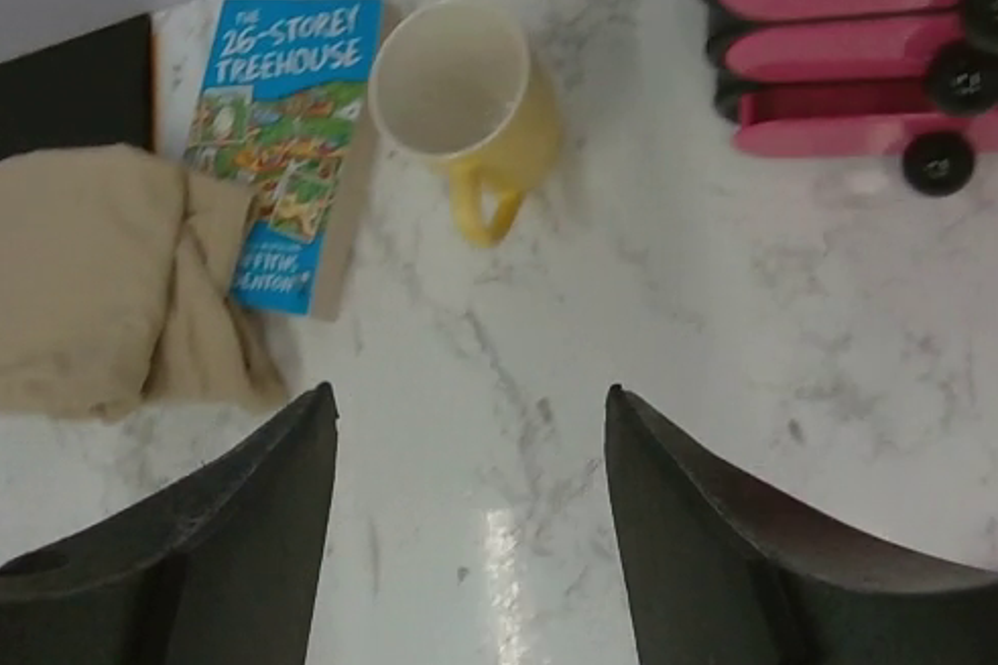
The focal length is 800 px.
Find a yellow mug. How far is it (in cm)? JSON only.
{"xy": [462, 94], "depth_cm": 42.2}
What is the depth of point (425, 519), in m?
0.452
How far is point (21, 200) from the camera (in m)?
0.506
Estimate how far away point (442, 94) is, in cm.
41.4
